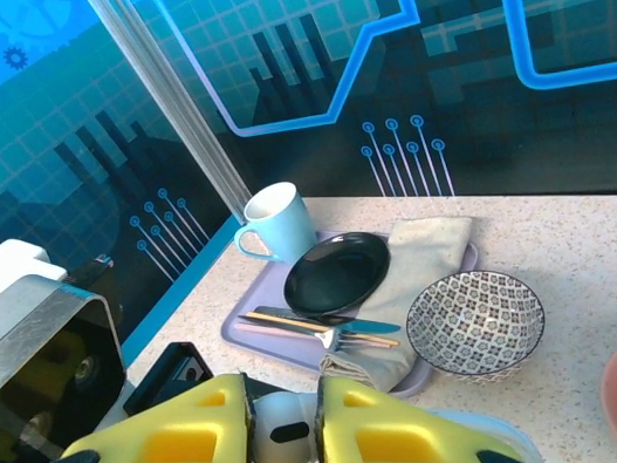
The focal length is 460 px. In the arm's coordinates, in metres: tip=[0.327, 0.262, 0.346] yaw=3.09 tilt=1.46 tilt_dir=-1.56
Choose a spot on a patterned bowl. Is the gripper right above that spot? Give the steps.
Patterned bowl: at (477, 321)
Where the gripper would land: (285, 402)
Offset right in the image ≈ 0.062 m
Offset up in the image ≈ 0.276 m
Image right, in the arm's axes = (cos(yaw), sin(yaw)) = (cos(3.09), sin(3.09)) = (-0.999, 0.052)
Image up, in the arm's axes = (-sin(yaw), cos(yaw)) = (-0.052, -0.999)
Move = offset right × image right + offset up × image up = 0.062 × (-0.999, 0.052) + 0.276 × (-0.052, -0.999) = (-0.076, -0.273) m
Target = tip + move = (0.327, 0.262) + (-0.076, -0.273) = (0.251, -0.011) m
Distance to move = √((-0.076)² + (-0.273)²) = 0.283 m
Lined up (within 0.02 m)? 0.283 ≥ 0.02, so no
